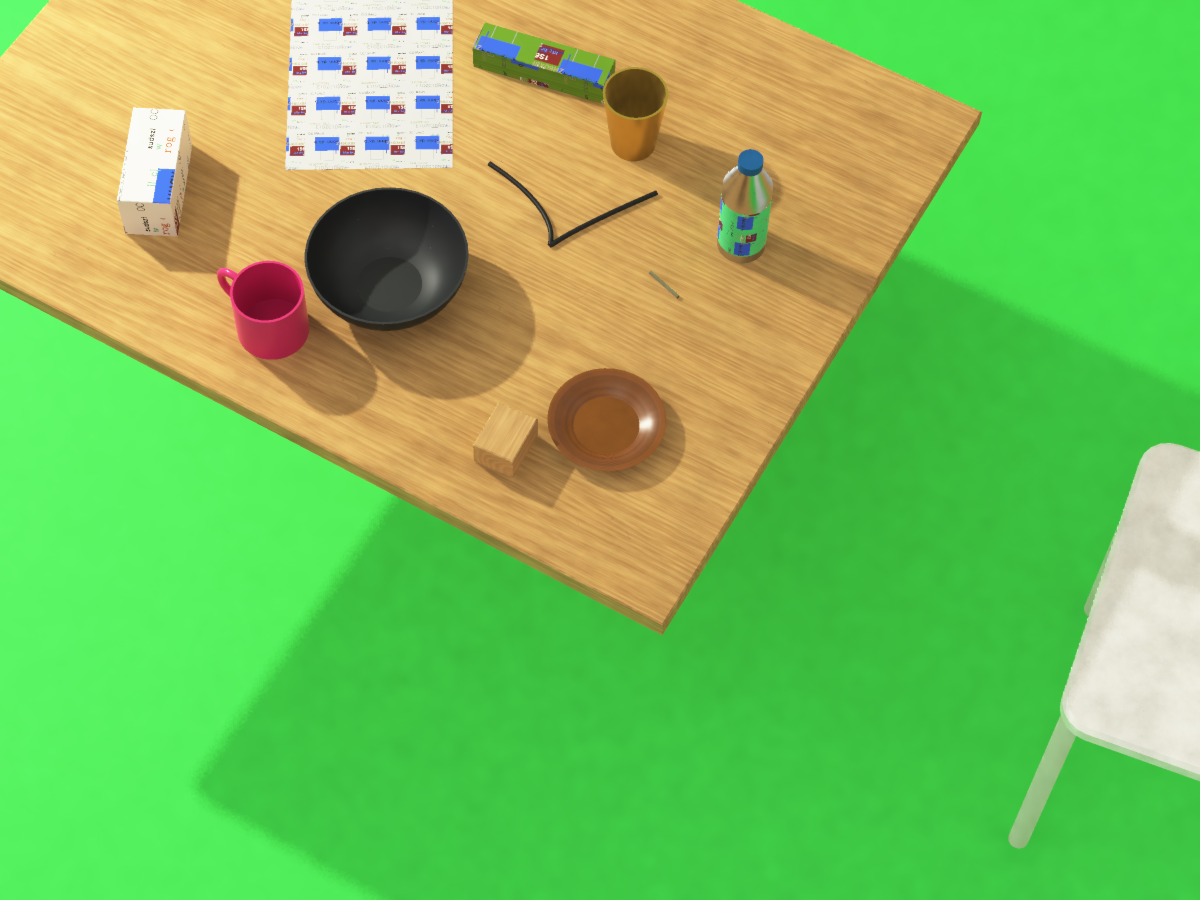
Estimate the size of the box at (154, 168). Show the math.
Actual size ≈ 15.8 cm
Opposite edges: (144, 234), (164, 109)
Size in the image = √((164 − 144)² + (234 − 109)²) = 127 px
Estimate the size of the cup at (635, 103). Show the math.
Actual size ≈ 11.6 cm
Opposite edges: (635, 67), (635, 160)
Size in the image = 160 − 67 = 93 px
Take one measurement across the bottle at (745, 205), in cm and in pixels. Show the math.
Actual size ≈ 5.9 cm
Opposite edges: (721, 203), (770, 208)
Size in the image = √((770 − 721)² + (208 − 203)²) = 49 px
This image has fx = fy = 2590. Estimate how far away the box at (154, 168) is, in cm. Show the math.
Distance = focal length × actual size / size in the image = 2590 × 15.8 / 127 = 322.2 cm
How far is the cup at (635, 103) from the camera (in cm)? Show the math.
Distance = focal length × actual size / size in the image = 2590 × 11.6 / 93 = 323.1 cm
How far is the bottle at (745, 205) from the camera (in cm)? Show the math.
Distance = focal length × actual size / size in the image = 2590 × 5.9 / 49 = 311.9 cm
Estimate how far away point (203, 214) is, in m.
3.219
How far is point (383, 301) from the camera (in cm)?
315.6
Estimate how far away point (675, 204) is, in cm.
323.9
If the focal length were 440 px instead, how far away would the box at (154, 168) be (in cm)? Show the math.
Distance = focal length × actual size / size in the image = 440 × 15.8 / 127 = 54.7 cm
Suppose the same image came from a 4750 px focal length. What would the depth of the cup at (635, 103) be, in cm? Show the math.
Distance = focal length × actual size / size in the image = 4750 × 11.6 / 93 = 592.5 cm
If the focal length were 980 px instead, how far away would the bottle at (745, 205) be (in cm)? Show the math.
Distance = focal length × actual size / size in the image = 980 × 5.9 / 49 = 118.0 cm
